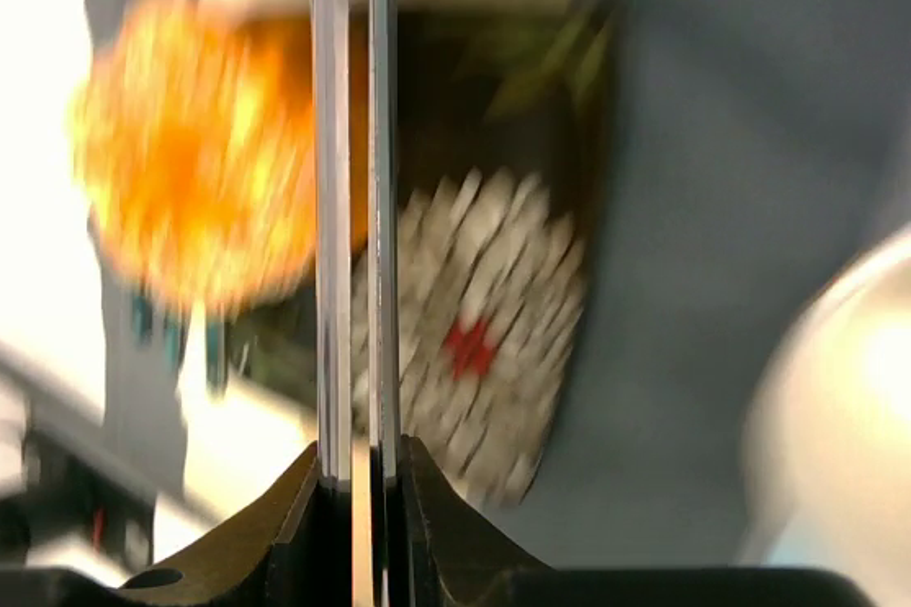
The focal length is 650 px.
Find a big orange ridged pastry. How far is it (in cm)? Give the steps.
Pixel: (193, 116)
Edge pixels: (188, 0), (196, 302)
Size in the image = sqrt((196 - 188)**2 + (302 - 0)**2) = 302 px
Real size ~ 11.0 cm
Depth = focal length * real size / size in the image = 650 * 11.0 / 302 = 23.7 cm
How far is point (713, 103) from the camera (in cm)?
20.6
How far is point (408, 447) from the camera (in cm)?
13.0
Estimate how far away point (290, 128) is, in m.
0.214
